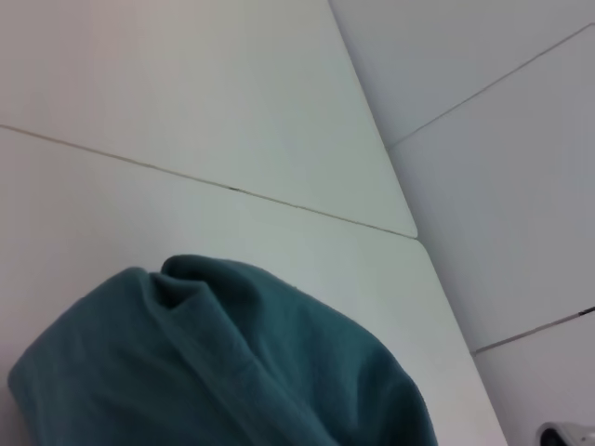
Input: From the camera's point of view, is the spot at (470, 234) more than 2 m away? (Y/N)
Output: N
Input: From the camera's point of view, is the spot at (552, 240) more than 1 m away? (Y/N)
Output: N
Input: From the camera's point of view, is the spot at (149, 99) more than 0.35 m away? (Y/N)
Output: Y
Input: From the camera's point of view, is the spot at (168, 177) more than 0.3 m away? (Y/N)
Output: Y
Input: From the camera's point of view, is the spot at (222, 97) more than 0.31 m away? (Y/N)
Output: Y
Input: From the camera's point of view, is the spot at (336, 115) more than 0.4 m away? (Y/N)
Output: Y
